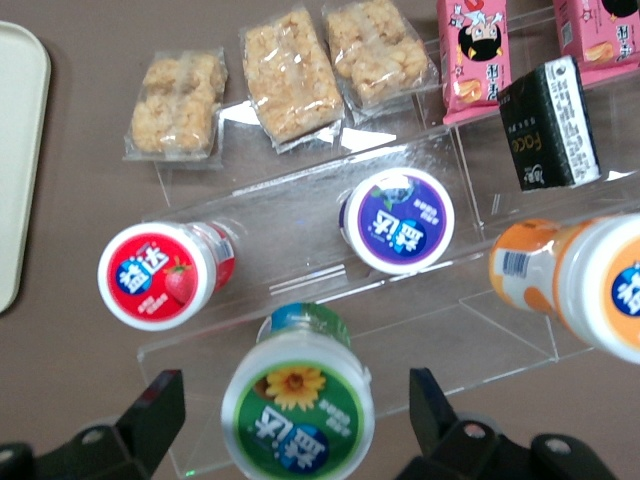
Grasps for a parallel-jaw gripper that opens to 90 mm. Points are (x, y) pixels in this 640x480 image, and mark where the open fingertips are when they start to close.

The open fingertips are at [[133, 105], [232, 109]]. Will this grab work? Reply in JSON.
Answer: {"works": true}

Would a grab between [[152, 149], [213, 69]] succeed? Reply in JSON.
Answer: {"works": false, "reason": "too_narrow"}

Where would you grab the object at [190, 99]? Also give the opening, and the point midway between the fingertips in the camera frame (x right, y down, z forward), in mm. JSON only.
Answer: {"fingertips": [[133, 101], [234, 103]], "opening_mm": 86, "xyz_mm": [-120, -118, 328]}

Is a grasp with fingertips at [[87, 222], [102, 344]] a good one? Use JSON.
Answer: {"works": false, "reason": "misses"}

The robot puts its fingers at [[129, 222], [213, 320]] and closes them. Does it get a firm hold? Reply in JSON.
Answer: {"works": true}

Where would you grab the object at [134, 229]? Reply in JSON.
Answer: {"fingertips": [[150, 206], [198, 331]]}

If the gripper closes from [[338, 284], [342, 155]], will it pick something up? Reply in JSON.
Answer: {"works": false, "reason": "slips"}

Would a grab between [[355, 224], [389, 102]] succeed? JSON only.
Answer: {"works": false, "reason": "finger_hits_object"}

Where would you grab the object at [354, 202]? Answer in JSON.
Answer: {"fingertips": [[389, 285], [390, 156]]}

